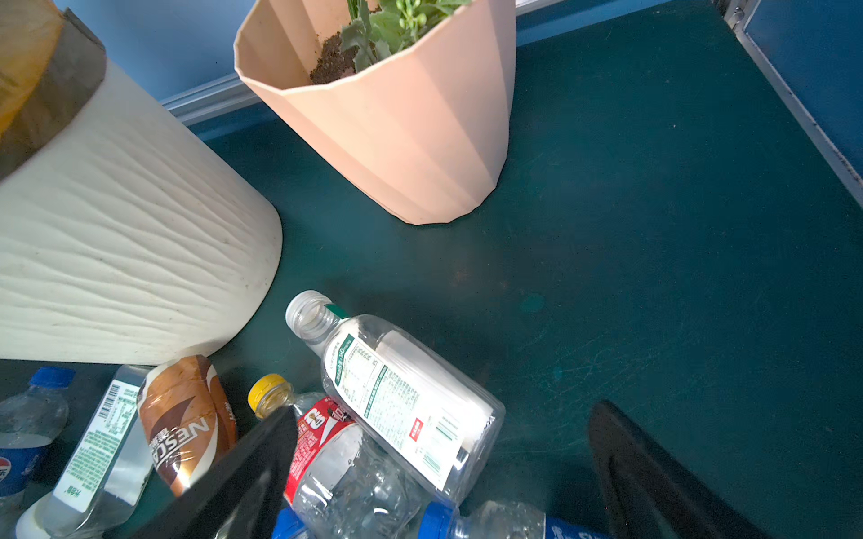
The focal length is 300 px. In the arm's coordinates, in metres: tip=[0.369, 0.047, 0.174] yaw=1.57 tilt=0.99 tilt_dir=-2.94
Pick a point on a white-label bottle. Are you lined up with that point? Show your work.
White-label bottle: at (401, 396)
Where the gripper would land if it went straight down: (480, 419)
Error right in the image ≈ -0.050 m
Error up in the image ≈ 0.013 m
Image right, in the arm's axes = (cos(yaw), sin(yaw)) = (cos(1.57), sin(1.57)) = (0.001, 1.000)
Image up, in the arm's axes = (-sin(yaw), cos(yaw)) = (-1.000, 0.001)
Move = error right × image right + error up × image up = -0.050 × (0.001, 1.000) + 0.013 × (-1.000, 0.001) = (-0.013, -0.050) m
New position = tip + move = (0.369, 0.047) + (-0.013, -0.050) = (0.356, -0.003) m
Distance to move = √((-0.013)² + (-0.050)²) = 0.052 m
Lined up (within 0.02 m)? 0.052 ≥ 0.02, so no
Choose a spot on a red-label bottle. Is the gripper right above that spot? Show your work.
Red-label bottle: at (327, 448)
Where the gripper would land if it went straight down: (480, 419)
Error right in the image ≈ -0.107 m
Error up in the image ≈ -0.016 m
Image right, in the arm's axes = (cos(yaw), sin(yaw)) = (cos(1.57), sin(1.57)) = (0.001, 1.000)
Image up, in the arm's axes = (-sin(yaw), cos(yaw)) = (-1.000, 0.001)
Move = error right × image right + error up × image up = -0.107 × (0.001, 1.000) + (-0.016) × (-1.000, 0.001) = (0.016, -0.107) m
New position = tip + move = (0.369, 0.047) + (0.016, -0.107) = (0.385, -0.060) m
Distance to move = √(0.016² + (-0.107)²) = 0.108 m
Lined up (within 0.02 m)? 0.108 ≥ 0.02, so no
